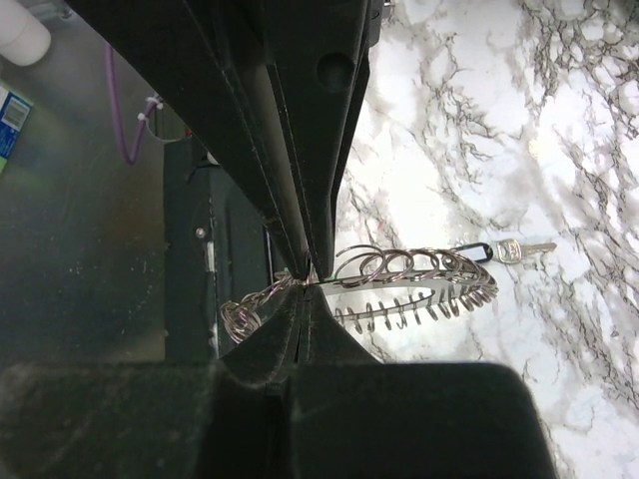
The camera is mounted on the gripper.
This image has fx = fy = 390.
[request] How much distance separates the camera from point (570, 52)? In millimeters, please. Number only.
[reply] 427
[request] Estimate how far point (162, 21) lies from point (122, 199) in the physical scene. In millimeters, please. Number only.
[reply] 486
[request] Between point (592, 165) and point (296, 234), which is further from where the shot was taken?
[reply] point (592, 165)
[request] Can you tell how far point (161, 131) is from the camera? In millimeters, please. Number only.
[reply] 519
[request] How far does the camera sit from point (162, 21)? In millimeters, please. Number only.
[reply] 70
